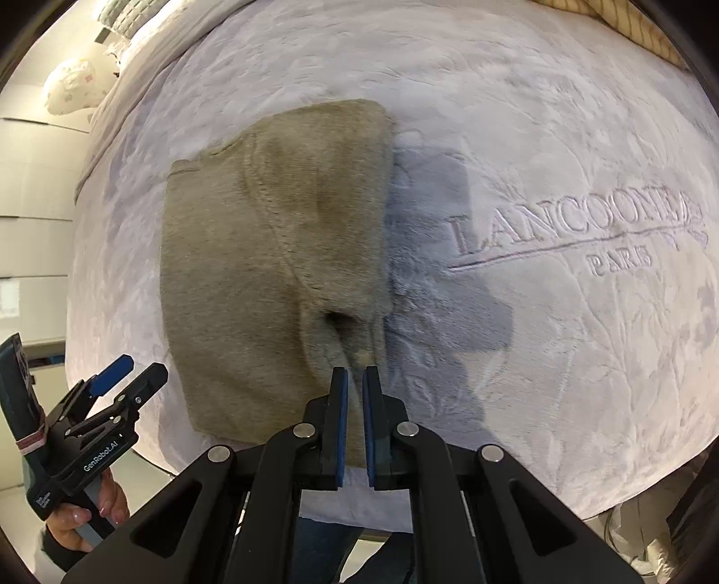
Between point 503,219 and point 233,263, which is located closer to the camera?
point 503,219

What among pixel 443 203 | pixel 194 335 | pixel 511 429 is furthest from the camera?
pixel 194 335

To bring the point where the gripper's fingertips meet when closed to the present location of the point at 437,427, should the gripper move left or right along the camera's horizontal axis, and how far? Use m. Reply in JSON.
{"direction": "right", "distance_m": 0.049}

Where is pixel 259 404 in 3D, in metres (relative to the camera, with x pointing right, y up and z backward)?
(-0.064, -0.068, -0.175)

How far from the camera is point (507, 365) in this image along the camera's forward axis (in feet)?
0.443

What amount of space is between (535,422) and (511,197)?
134 mm

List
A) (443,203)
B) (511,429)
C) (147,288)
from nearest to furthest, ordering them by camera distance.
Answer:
(511,429), (443,203), (147,288)

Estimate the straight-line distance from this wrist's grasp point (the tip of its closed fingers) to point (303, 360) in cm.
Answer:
4.4

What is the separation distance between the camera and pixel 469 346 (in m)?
0.145

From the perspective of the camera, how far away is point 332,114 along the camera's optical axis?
0.161m

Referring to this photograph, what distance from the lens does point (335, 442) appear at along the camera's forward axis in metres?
0.073

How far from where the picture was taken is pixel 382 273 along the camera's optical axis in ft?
0.481

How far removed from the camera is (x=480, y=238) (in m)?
0.147

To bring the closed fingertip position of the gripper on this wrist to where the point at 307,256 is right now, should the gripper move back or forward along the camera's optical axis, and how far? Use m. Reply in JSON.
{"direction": "forward", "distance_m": 0.024}

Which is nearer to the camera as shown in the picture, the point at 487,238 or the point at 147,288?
the point at 487,238

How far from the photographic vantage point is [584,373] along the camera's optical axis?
115mm

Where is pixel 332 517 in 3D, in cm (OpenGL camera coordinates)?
(-1.6, -16.8, -17.2)

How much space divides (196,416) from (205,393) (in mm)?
38

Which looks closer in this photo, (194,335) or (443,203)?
(443,203)

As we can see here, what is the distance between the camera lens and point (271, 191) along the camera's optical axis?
0.584 ft

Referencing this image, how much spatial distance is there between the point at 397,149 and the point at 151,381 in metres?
0.246

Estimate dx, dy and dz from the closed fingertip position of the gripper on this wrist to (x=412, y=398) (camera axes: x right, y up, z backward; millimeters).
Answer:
(34, -18, -26)

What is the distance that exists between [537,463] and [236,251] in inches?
9.61

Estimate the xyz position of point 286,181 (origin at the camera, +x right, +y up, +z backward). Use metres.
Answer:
(-0.045, 0.085, -0.172)

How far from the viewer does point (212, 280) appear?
0.192m

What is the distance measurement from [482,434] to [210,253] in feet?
0.746
